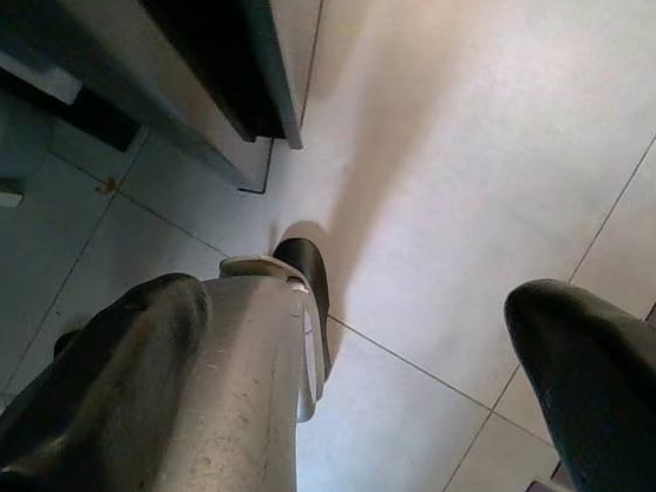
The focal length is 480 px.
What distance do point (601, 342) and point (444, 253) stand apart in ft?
1.775

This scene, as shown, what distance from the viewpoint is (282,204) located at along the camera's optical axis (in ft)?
1.973

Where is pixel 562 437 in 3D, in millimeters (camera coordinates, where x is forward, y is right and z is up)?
(85, 41, -34)

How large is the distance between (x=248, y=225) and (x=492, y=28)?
381 mm

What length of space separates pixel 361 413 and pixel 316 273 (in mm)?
195

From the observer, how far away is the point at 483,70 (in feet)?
1.922

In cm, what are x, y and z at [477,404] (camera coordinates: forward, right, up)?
(61.5, 19.1, -20.3)

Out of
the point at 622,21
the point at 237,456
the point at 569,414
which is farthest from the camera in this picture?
the point at 622,21

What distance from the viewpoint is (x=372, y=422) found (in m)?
0.616

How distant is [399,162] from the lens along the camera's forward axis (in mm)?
595

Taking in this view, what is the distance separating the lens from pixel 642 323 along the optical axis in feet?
0.248

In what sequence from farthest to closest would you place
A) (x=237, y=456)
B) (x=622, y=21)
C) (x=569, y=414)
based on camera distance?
(x=622, y=21) → (x=237, y=456) → (x=569, y=414)

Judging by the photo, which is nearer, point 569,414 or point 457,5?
point 569,414

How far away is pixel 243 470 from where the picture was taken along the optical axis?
0.119 meters

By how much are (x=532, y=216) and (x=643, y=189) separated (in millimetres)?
138

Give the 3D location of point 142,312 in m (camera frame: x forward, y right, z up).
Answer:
(0.079, -0.031, -0.011)

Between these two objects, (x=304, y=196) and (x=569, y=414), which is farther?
(x=304, y=196)

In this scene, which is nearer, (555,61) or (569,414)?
(569,414)

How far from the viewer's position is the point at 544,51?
584mm

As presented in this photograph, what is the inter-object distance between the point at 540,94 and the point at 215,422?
1.943 feet

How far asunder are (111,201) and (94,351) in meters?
0.592

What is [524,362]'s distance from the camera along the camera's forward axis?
9.9cm

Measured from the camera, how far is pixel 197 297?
10.3 cm
